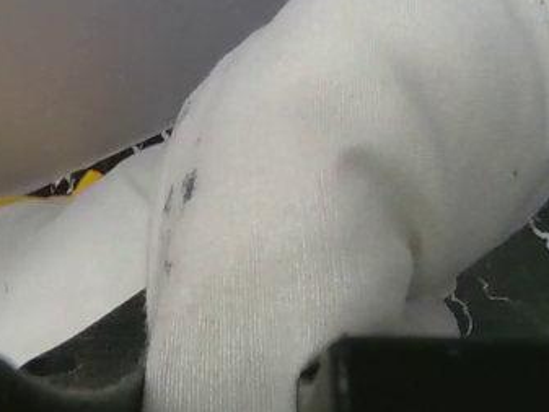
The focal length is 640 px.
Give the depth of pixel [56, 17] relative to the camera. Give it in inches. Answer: 19.8 in
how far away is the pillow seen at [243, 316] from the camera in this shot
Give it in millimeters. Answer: 74 mm
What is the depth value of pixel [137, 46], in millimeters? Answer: 545 mm
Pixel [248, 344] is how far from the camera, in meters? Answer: 0.072 m
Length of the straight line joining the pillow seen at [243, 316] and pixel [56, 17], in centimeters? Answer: 48.9 cm
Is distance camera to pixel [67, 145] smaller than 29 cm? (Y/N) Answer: N
